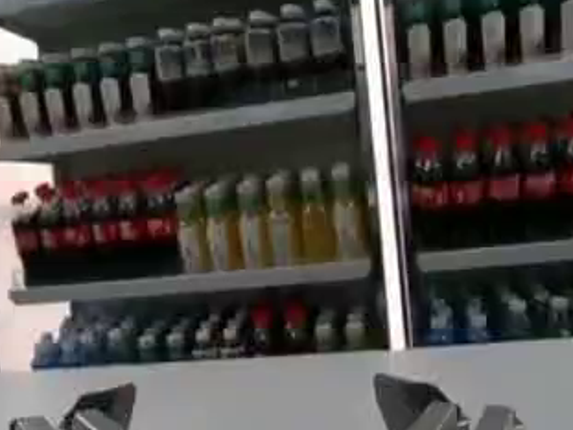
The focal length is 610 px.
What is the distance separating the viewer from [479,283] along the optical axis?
1.51 meters

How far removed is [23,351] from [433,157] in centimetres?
168.4

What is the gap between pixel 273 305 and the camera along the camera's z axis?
148.1 cm

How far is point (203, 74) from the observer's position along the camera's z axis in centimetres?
139.1

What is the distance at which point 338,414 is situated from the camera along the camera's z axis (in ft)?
1.54

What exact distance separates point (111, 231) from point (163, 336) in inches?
11.26

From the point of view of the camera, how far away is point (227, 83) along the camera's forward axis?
1401 mm

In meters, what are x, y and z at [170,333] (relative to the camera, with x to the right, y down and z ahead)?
(-0.292, 0.295, 1.495)

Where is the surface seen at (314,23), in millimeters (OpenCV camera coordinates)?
(56, -407, 1352)

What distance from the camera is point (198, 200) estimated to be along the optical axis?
55.76 inches

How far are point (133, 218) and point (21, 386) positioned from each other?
0.83 m

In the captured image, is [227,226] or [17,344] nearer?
[227,226]

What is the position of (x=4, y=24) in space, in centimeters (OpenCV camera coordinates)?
(-73.2, -49.0, 156.9)

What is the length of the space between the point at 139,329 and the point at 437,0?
1.02 m

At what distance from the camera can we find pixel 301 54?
135.9 cm

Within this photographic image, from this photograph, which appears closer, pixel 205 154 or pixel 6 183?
pixel 205 154

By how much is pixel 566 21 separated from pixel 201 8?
33.83 inches

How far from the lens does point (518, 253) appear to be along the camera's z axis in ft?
4.16

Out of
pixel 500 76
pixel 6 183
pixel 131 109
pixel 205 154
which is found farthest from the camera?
pixel 6 183

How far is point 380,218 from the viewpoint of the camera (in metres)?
1.21

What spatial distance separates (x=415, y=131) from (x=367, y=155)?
419 millimetres

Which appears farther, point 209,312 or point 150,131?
point 209,312

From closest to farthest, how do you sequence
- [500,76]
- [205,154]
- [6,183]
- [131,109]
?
1. [500,76]
2. [131,109]
3. [205,154]
4. [6,183]
